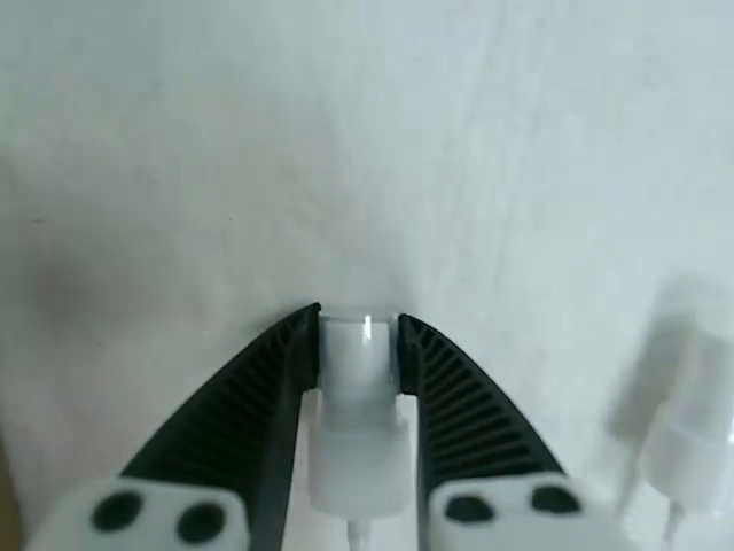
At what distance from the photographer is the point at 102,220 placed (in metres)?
0.146

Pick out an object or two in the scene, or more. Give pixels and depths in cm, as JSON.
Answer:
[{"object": "worktop", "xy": [173, 137], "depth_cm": 13.9}]

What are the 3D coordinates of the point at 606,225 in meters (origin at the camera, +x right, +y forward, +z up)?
(0.070, 0.150, 0.012)

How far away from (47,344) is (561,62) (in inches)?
6.52

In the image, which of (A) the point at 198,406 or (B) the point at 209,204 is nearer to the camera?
(A) the point at 198,406

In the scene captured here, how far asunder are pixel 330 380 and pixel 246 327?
0.039 m

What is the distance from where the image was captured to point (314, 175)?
0.468ft

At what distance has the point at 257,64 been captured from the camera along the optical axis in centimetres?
13.4

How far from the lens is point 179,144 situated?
0.459 ft

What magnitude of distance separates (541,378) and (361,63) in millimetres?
107

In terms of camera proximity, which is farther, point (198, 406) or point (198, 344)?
point (198, 344)

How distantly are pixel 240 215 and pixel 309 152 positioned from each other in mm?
26

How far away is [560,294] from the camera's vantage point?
0.156 meters

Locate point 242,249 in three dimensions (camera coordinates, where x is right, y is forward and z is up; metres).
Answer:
(-0.034, 0.149, 0.005)

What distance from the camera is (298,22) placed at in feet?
0.432

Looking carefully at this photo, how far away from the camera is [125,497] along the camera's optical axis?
0.077 meters

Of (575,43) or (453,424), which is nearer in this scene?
(453,424)

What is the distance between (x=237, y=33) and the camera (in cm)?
13.2
